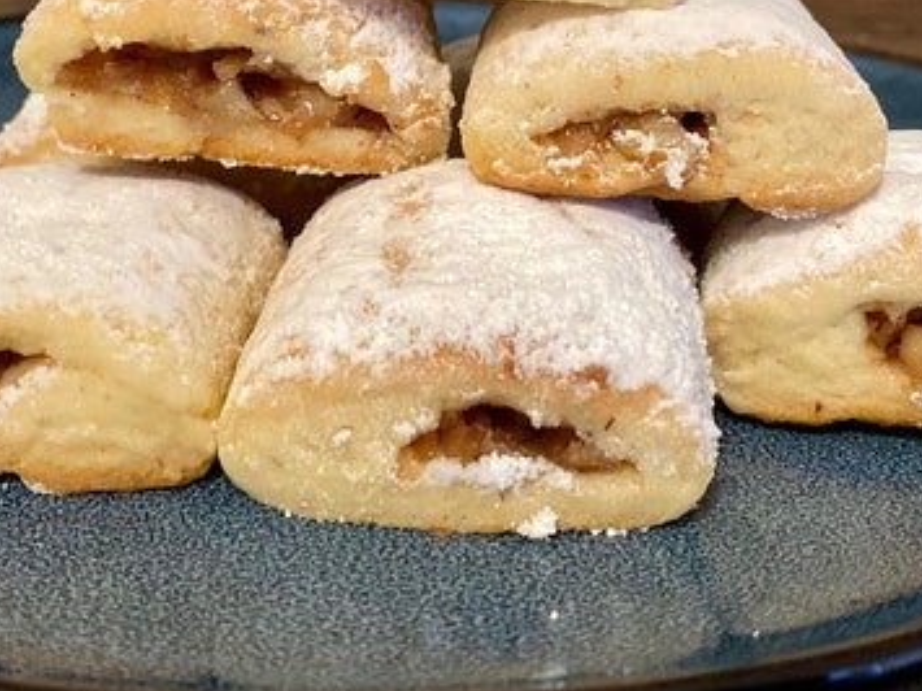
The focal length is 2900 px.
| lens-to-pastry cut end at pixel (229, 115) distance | 34.3 centimeters |
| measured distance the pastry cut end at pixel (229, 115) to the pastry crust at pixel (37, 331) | 4.4 centimeters |
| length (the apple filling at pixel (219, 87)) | 3.8 centimeters |
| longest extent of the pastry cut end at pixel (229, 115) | 4.8 centimeters |
